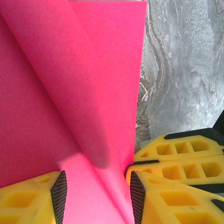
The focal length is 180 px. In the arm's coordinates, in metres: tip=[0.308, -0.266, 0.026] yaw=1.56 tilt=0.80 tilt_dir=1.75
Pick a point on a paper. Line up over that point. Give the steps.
Paper: at (61, 93)
Spot straight below the gripper: (83, 171)
Offset right in the image ≈ -0.016 m
Offset up in the image ≈ 0.047 m
Image right, in the arm's axes = (cos(yaw), sin(yaw)) = (cos(1.56), sin(1.56)) = (0.011, 1.000)
Image up, in the arm's axes = (-sin(yaw), cos(yaw)) = (-1.000, 0.011)
Move = offset right × image right + offset up × image up = -0.016 × (0.011, 1.000) + 0.047 × (-1.000, 0.011) = (-0.047, -0.015) m
Target = tip + move = (0.308, -0.266) + (-0.047, -0.015) = (0.261, -0.281) m
Distance to move = √((-0.047)² + (-0.015)²) = 0.049 m
Lined up before moving (within 0.02 m)? 0.049 ≥ 0.02, so no
